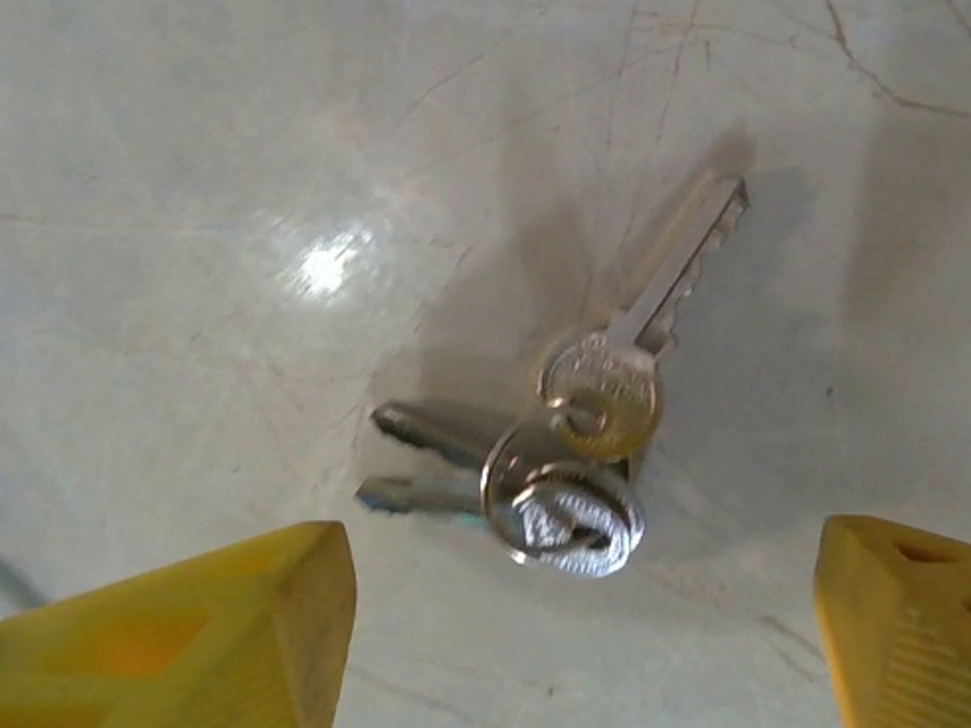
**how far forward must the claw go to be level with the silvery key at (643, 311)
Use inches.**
0.6

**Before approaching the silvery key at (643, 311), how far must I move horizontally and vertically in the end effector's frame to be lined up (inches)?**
right 0.3 and up 1.0

